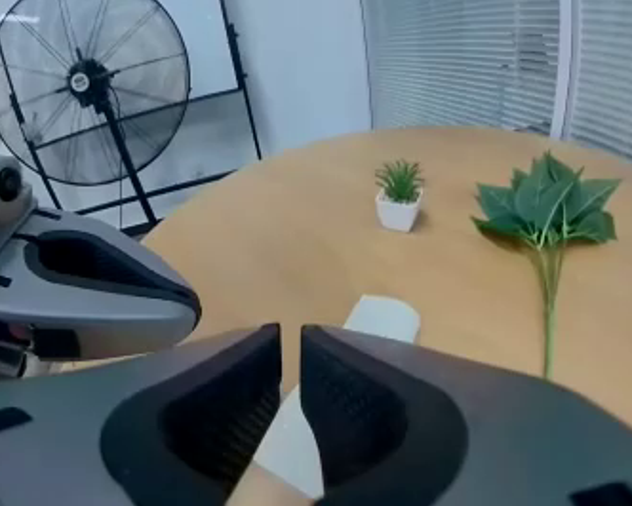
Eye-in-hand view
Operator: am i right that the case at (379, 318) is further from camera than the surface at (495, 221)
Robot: Nope
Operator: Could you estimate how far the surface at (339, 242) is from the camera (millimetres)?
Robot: 402 mm
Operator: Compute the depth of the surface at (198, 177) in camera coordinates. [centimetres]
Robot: 164.8 cm
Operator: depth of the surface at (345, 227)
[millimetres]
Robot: 427 mm
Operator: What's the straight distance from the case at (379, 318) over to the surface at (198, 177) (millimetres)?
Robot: 1657 mm
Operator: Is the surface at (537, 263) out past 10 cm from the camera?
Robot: Yep
